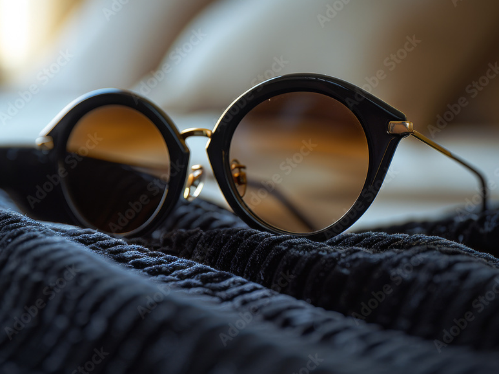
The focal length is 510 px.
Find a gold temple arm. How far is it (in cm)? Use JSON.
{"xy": [441, 150], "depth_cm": 18.1}
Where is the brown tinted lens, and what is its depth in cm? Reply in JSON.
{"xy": [299, 160], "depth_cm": 20.1}
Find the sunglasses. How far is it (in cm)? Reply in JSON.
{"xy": [249, 157], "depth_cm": 19.9}
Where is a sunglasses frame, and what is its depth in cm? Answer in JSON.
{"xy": [223, 132], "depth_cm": 19.3}
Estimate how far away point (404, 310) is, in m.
0.118
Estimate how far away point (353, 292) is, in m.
0.125
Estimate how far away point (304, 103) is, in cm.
18.3
